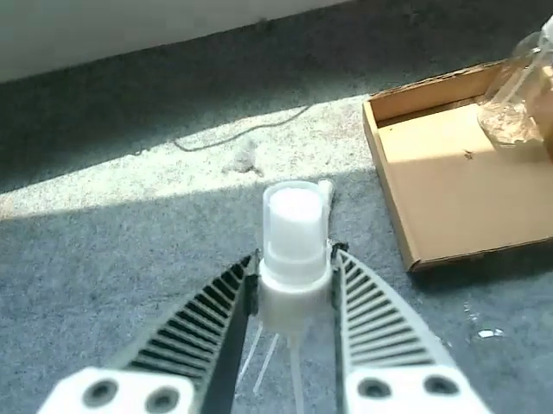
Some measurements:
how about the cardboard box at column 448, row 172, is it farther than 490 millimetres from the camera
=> no
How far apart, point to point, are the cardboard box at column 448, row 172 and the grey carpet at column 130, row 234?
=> about 310 millimetres
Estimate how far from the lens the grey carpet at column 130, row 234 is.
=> about 394 millimetres
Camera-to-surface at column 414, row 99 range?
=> about 352 millimetres
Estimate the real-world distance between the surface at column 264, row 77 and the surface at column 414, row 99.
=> about 157 millimetres
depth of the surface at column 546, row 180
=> about 331 millimetres
